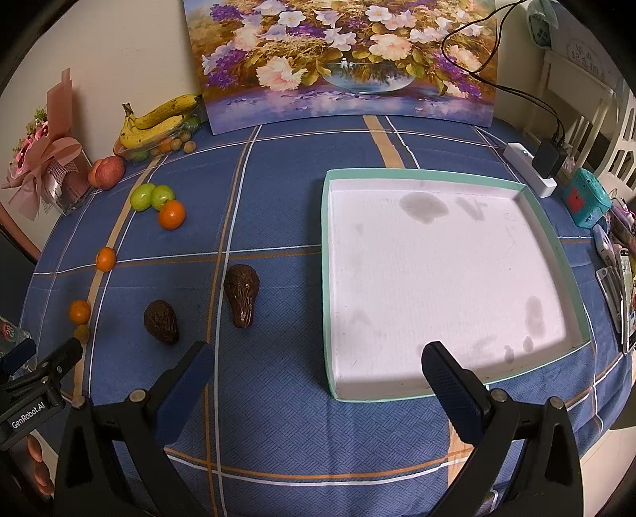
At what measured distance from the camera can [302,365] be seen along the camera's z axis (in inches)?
7.56

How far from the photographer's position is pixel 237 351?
0.660ft

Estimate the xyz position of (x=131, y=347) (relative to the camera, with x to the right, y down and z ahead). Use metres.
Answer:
(-0.207, 0.083, 0.206)

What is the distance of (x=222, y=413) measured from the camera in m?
0.17

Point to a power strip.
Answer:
(530, 166)

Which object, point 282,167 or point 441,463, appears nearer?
point 441,463

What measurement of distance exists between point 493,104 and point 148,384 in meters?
0.74

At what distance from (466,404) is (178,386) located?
3.92 inches

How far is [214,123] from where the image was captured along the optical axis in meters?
0.38

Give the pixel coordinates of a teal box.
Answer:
(586, 203)

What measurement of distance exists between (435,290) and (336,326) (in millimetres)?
98

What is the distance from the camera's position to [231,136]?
1.267ft

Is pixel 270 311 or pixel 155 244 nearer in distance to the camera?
pixel 270 311

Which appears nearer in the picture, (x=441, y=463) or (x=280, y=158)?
(x=441, y=463)

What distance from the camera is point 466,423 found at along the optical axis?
0.06m

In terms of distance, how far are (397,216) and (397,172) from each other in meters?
0.06

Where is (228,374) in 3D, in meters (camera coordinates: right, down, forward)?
(-0.077, 0.089, 0.191)

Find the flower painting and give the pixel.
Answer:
[341, 59]

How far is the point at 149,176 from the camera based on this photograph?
0.36 m

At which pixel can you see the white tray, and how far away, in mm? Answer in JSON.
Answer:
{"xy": [437, 278], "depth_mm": 215}

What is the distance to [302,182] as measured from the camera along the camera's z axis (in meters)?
0.29
